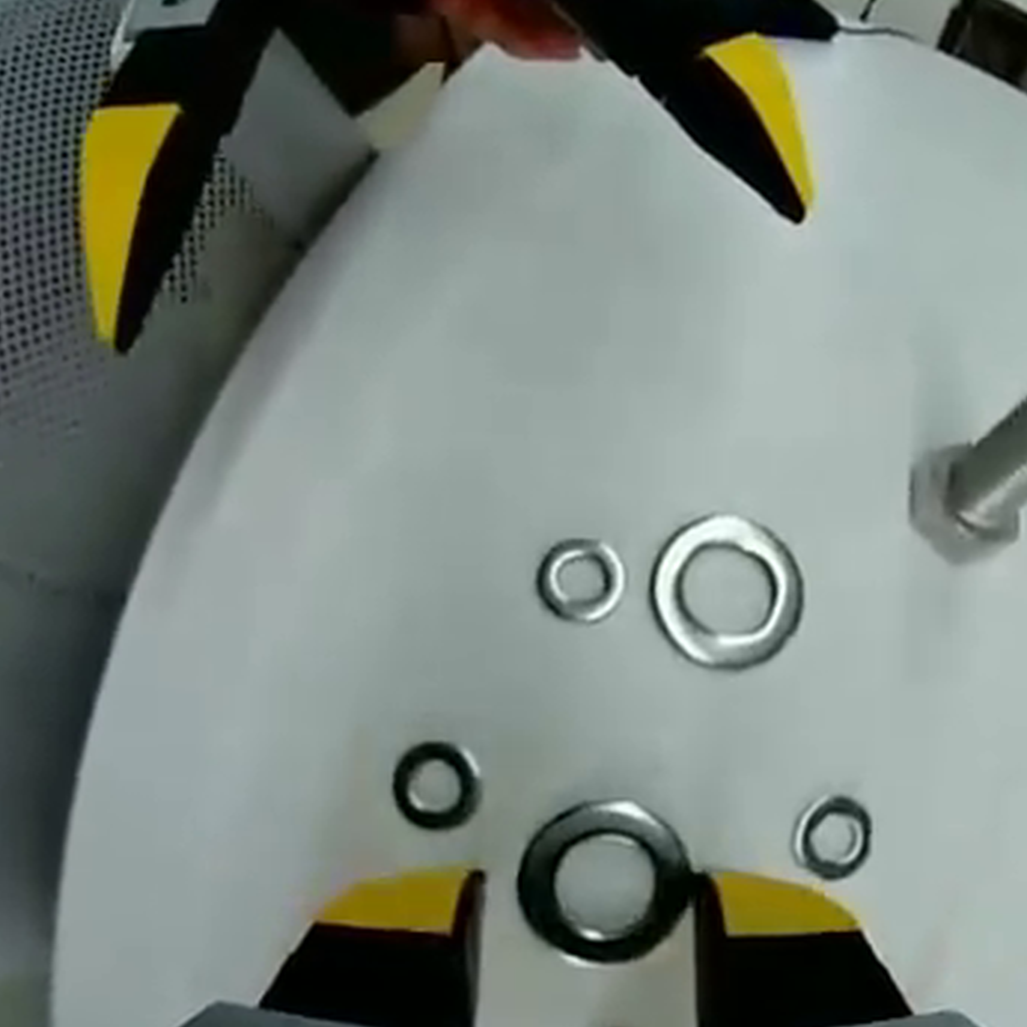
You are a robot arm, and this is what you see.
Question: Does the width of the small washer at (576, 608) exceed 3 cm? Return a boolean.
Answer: False

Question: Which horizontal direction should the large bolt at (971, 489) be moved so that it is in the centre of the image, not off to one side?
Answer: Left

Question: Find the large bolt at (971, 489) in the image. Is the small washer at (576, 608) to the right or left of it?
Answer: Left

